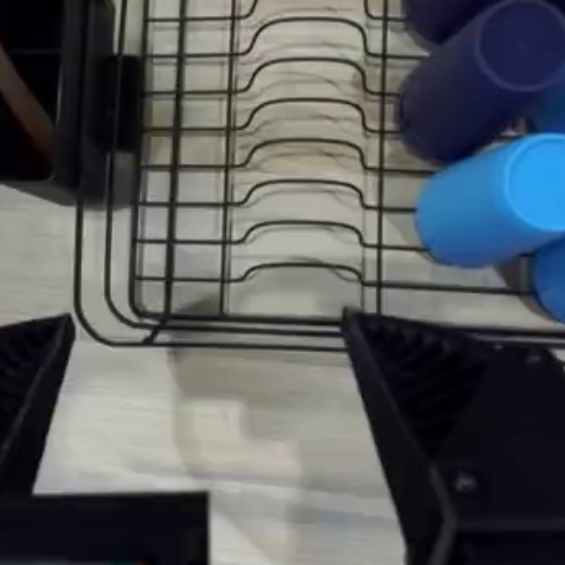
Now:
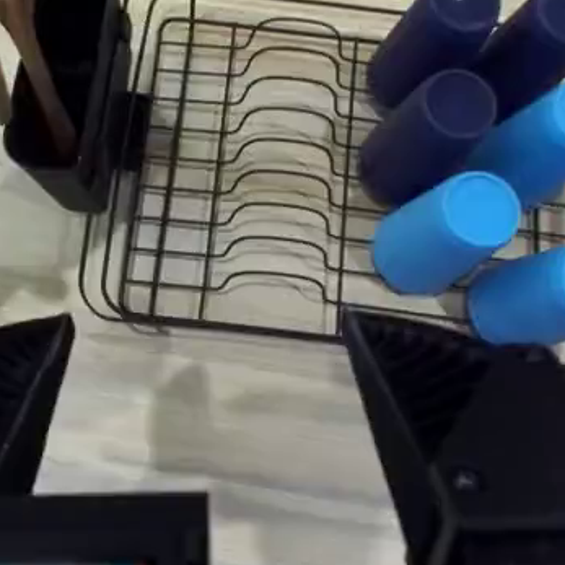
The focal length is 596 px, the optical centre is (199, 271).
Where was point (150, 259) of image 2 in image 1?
[160, 251]
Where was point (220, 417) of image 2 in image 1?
[251, 418]
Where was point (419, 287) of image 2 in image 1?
[472, 260]
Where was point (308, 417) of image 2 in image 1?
[349, 413]
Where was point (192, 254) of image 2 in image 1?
[207, 242]
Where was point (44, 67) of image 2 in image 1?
[2, 52]
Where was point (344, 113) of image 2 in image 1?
[376, 51]
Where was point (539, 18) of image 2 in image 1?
out of view
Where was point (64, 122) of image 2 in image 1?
[37, 114]
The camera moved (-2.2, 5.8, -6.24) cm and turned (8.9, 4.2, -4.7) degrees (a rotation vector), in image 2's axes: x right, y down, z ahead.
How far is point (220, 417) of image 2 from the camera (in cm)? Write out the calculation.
Same point in image 1: (251, 418)
Lens distortion: small
With the camera's turn undone = (251, 418) rotated by (-8.9, -4.2, 4.7) degrees = (192, 523)
Shift in y = 523 − 417 = 106 px
Pixels from centre = 523 − 271 = 252 px
Depth = (focal length × move down − pixels from centre × move ahead) / shift = (596 × 5.8 − 252 × (-6.24)) / 106 = (3456.8 − (-1572.48)) / 106 = 5029.28 / 106 = 47.4 cm
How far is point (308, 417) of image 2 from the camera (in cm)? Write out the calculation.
Same point in image 1: (349, 413)
Lens distortion: small
With the camera's turn undone = (349, 413) rotated by (-8.9, -4.2, 4.7) degrees = (293, 523)
Shift in y = 523 − 417 = 106 px
Pixels from centre = 523 − 271 = 252 px
Depth = (focal length × move down − pixels from centre × move ahead) / shift = (596 × 5.8 − 252 × (-6.24)) / 106 = (3456.8 − (-1572.48)) / 106 = 5029.28 / 106 = 47.4 cm
